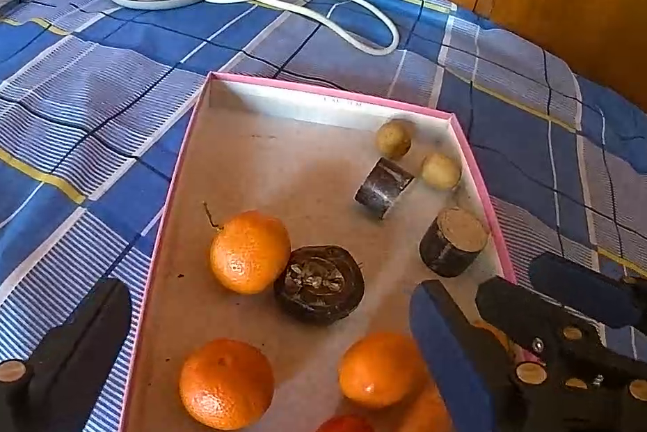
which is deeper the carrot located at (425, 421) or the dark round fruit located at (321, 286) The dark round fruit is the more distant one.
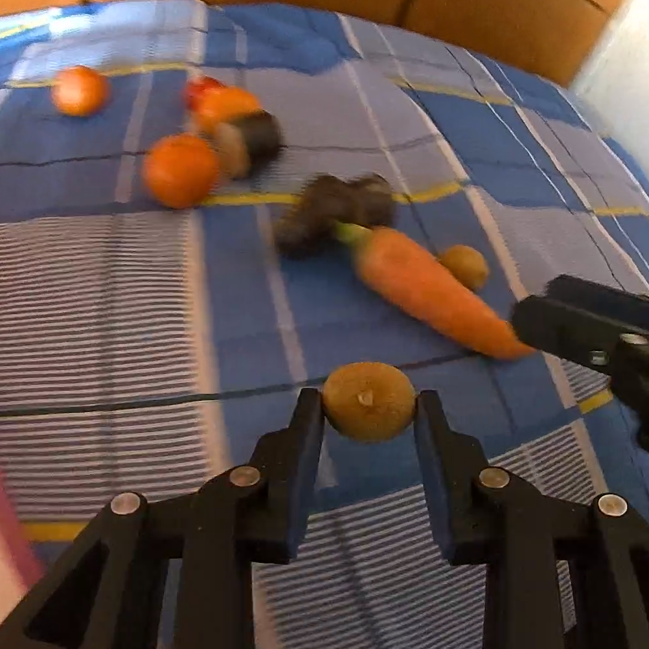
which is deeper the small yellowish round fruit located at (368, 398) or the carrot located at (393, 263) The carrot is the more distant one.
